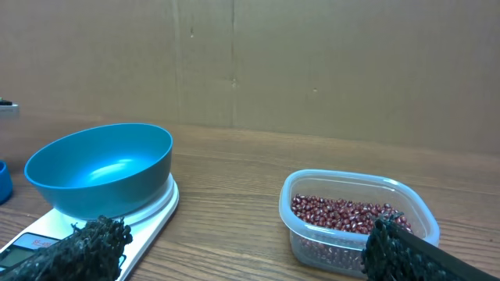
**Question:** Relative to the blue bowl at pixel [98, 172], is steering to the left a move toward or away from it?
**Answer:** toward

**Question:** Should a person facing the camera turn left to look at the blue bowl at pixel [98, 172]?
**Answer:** no

